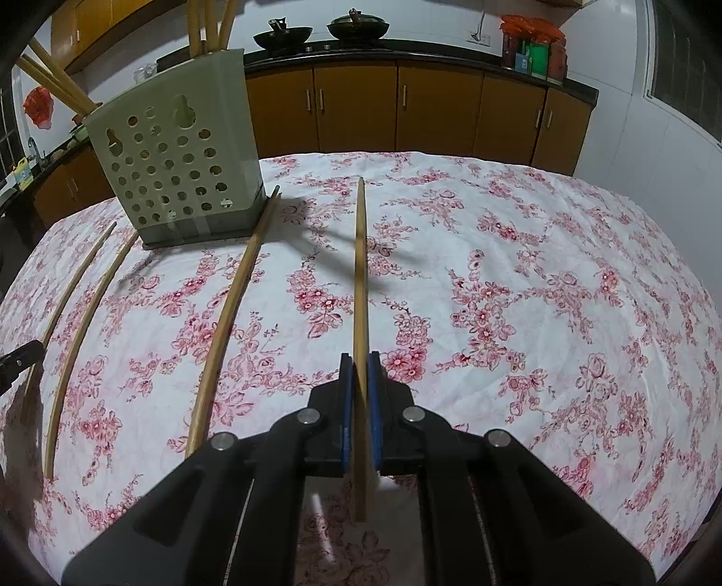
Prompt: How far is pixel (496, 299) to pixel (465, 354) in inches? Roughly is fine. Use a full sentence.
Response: Pixel (496, 299) and pixel (465, 354) sit about 2 in from each other.

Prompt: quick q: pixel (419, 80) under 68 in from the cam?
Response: Yes.

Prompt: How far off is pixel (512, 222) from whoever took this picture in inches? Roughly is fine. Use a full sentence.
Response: Pixel (512, 222) is at a depth of 9 in.

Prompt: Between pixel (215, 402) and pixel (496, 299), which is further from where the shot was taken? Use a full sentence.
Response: From the camera's viewpoint, the farther of pixel (496, 299) and pixel (215, 402) is pixel (496, 299).

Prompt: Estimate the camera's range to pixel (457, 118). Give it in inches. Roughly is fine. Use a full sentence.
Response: The estimated depth of pixel (457, 118) from the camera is 43 in.

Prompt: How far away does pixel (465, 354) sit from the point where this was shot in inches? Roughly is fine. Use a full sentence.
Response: Looking through the camera, pixel (465, 354) is about 5 in away.

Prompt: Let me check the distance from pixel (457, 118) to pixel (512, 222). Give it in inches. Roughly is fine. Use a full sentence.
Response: Measured in 3D, the distance from pixel (457, 118) to pixel (512, 222) is 49 in.

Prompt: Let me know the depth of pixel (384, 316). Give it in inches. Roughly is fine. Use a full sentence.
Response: The range from the camera to pixel (384, 316) is 6 in.

